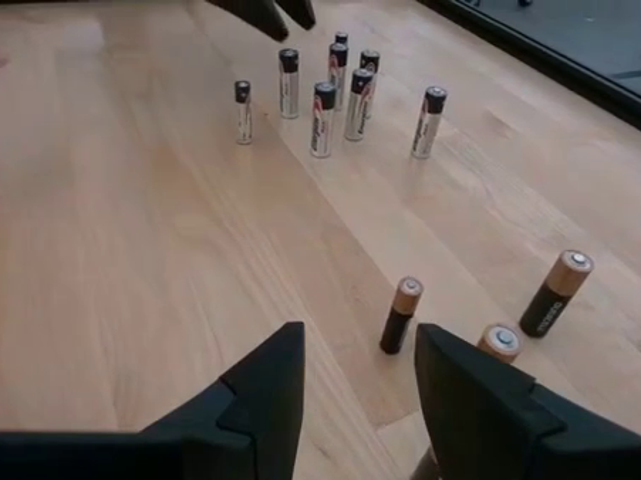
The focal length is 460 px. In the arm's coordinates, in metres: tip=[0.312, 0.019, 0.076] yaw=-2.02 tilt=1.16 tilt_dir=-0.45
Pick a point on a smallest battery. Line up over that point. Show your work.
Smallest battery: pixel (242, 85)
Spot straight below the gripper: (345, 476)
Offset right in the picture ~ -0.062 m
Offset up in the picture ~ 0.220 m
Picture right, in the arm's axes = (cos(yaw), sin(yaw)) = (cos(-2.02), sin(-2.02)) = (-0.434, -0.901)
Picture up, in the arm's axes = (-sin(yaw), cos(yaw)) = (0.901, -0.434)
Move = offset right * picture right + offset up * picture up = -0.062 * (-0.434, -0.901) + 0.220 * (0.901, -0.434) = (0.225, -0.040) m
Goal = tip + move = (0.312, 0.019) + (0.225, -0.040) = (0.537, -0.021) m
Distance to move = sqrt(0.225**2 + (-0.040)**2) = 0.229 m
Lined up to begin with (within 0.02 m)? 0.229 >= 0.02, so no
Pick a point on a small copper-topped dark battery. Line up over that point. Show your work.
Small copper-topped dark battery: pixel (574, 264)
Spot straight below the gripper: (345, 476)
Offset right in the picture ~ 0.094 m
Offset up in the picture ~ 0.070 m
Picture right, in the arm's axes = (cos(yaw), sin(yaw)) = (cos(-2.02), sin(-2.02)) = (-0.434, -0.901)
Picture up, in the arm's axes = (-sin(yaw), cos(yaw)) = (0.901, -0.434)
Move = offset right * picture right + offset up * picture up = 0.094 * (-0.434, -0.901) + 0.070 * (0.901, -0.434) = (0.022, -0.115) m
Goal = tip + move = (0.312, 0.019) + (0.022, -0.115) = (0.334, -0.096) m
Distance to move = sqrt(0.022**2 + (-0.115)**2) = 0.117 m
Lined up to begin with (within 0.02 m)? 0.117 >= 0.02, so no
